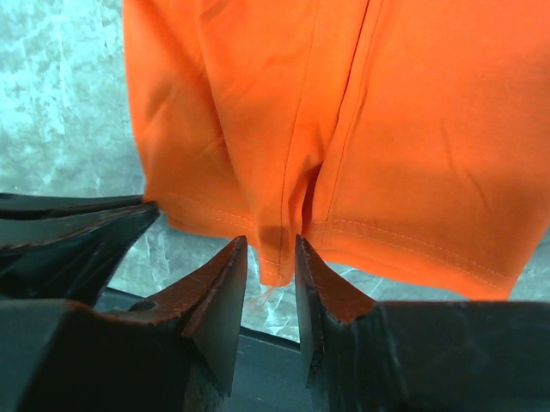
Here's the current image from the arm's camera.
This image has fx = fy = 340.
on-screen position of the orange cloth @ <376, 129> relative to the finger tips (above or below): Above.
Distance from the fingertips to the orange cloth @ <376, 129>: 0.070 m.
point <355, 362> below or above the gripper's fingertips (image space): Below.
